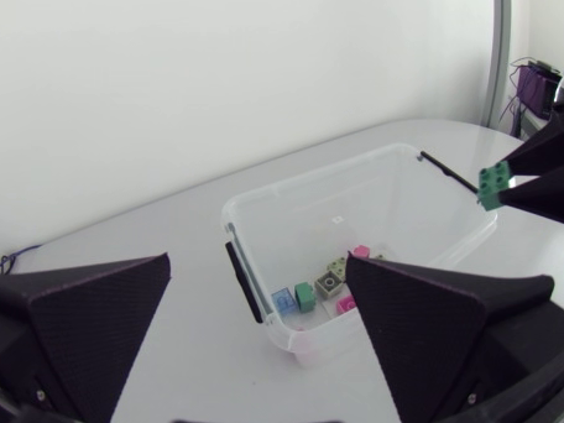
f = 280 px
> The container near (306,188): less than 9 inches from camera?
No.
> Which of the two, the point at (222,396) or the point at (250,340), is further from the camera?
point at (250,340)
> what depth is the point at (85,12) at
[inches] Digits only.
12.6
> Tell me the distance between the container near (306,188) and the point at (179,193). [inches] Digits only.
15.7
